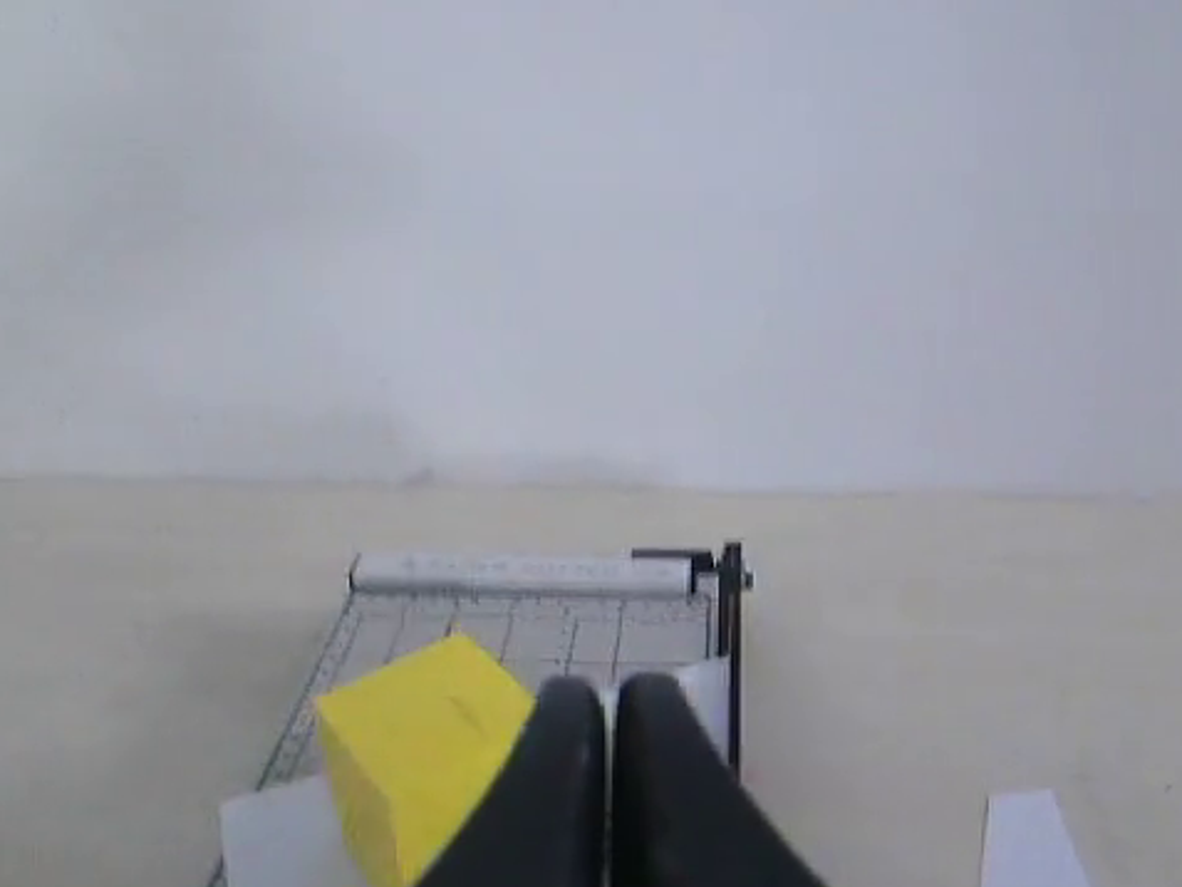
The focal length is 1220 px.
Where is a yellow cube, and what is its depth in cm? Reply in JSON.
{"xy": [417, 734], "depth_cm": 40.1}
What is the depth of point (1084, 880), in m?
0.45
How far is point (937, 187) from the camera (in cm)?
59.7
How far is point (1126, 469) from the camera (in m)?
0.67
